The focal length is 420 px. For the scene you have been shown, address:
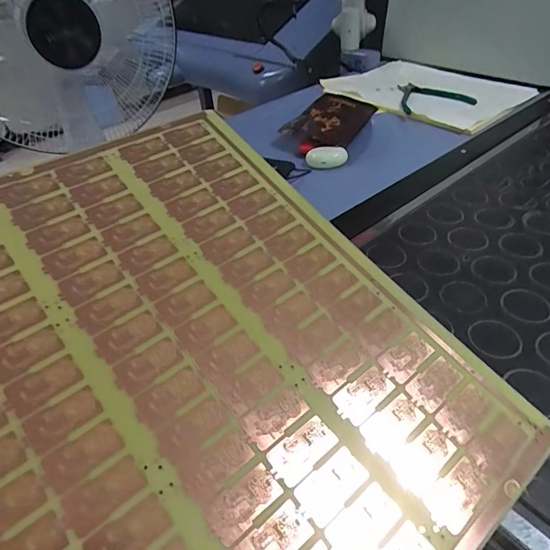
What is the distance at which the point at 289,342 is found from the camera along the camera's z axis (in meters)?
0.302

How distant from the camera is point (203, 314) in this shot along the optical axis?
305mm

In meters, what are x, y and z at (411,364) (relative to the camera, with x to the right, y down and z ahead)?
(0.097, 0.063, 0.299)

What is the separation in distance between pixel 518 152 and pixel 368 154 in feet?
0.675

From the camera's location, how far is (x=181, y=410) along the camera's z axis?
0.264 meters

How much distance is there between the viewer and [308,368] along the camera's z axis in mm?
291

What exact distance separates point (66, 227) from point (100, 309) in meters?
0.078

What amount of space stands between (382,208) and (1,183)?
0.387 metres

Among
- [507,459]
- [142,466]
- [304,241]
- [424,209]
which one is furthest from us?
[424,209]

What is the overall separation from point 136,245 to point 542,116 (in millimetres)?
685

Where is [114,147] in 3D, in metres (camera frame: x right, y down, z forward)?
(-0.142, -0.112, 0.372)

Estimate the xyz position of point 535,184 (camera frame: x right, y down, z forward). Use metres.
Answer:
(0.327, -0.114, 0.529)

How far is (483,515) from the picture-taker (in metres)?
0.246

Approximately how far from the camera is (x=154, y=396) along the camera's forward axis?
0.874 ft

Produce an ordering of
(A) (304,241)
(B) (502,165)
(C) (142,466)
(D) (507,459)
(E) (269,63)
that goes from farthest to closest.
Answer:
(E) (269,63), (B) (502,165), (A) (304,241), (D) (507,459), (C) (142,466)

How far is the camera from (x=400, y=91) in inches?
30.18

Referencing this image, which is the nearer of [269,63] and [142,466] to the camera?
[142,466]

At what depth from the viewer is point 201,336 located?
0.970 feet

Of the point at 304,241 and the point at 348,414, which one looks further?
the point at 304,241

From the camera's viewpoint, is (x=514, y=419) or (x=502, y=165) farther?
(x=502, y=165)

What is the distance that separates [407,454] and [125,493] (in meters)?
0.170

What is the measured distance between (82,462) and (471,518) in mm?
227

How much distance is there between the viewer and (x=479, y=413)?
0.936 feet
